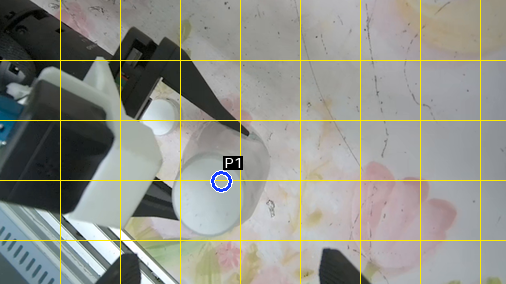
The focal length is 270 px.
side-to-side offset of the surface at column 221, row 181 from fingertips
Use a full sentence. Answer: Laterally, the surface at column 221, row 181 lies away from the gripper tips by 0.004 meters to the left.
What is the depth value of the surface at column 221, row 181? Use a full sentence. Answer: In this image, the depth of the surface at column 221, row 181 is roughly 0.136 meters.
